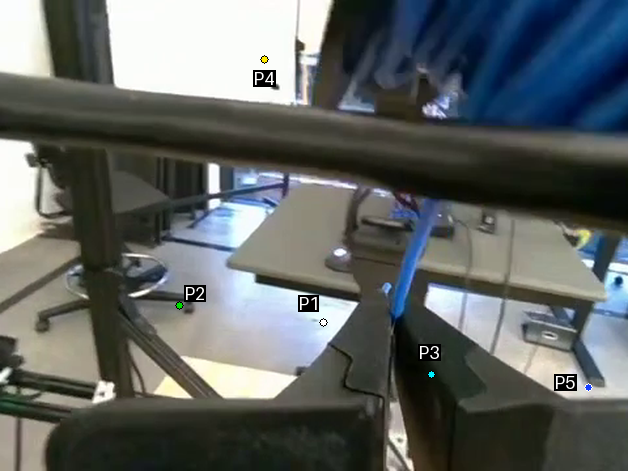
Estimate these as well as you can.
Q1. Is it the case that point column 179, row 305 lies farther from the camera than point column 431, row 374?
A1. Yes.

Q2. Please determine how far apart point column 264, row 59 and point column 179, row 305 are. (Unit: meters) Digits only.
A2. 1.64

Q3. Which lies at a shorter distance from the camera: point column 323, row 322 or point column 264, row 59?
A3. point column 323, row 322

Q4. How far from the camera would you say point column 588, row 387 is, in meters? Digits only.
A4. 1.93

